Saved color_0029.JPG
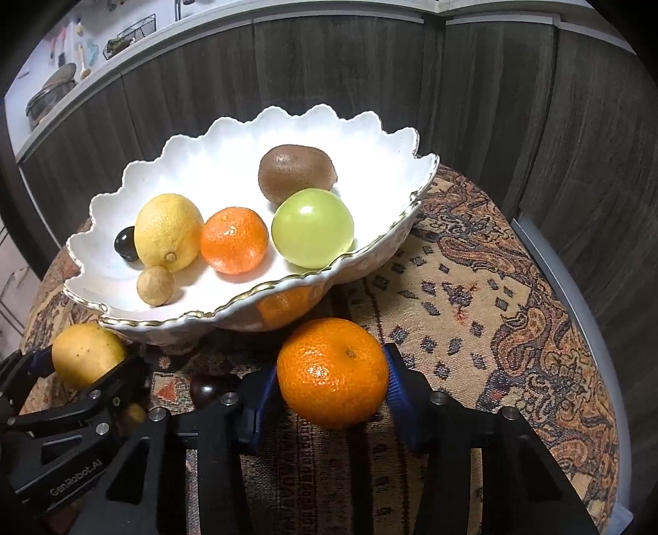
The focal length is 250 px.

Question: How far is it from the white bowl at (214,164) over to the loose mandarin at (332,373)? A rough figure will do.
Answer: 27 cm

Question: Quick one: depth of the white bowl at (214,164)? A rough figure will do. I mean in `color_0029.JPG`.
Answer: 25 cm

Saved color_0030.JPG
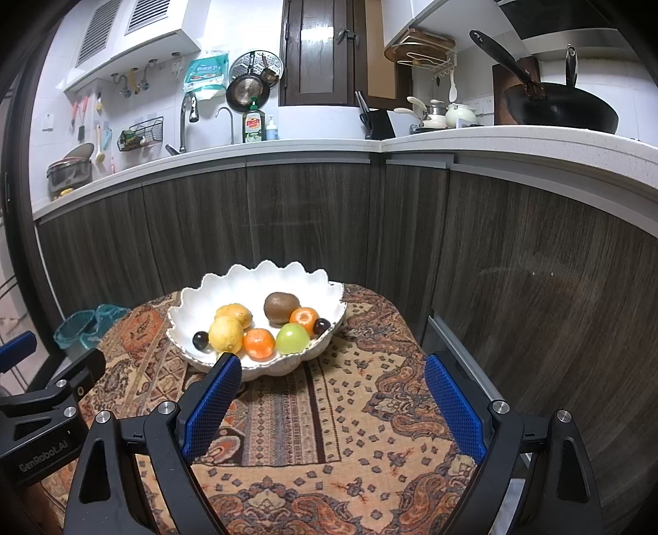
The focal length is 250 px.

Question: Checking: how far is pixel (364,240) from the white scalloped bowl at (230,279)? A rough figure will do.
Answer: 53 cm

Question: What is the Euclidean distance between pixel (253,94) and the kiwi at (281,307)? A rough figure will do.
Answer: 118 cm

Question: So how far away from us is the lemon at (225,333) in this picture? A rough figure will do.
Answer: 32 cm

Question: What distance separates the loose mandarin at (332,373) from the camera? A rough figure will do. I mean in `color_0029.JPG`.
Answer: 8 cm

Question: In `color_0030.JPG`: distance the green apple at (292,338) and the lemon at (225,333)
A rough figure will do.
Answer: 9 cm

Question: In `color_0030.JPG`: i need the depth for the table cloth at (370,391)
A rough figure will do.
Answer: 30 cm

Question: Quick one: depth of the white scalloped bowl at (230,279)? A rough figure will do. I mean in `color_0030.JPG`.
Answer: 47 cm

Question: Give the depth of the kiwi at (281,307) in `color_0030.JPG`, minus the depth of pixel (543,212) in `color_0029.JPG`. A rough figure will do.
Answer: 14 cm

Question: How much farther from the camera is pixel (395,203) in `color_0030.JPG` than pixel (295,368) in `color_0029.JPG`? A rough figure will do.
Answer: 62 cm

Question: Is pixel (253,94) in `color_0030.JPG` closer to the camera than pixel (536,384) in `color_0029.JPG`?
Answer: No

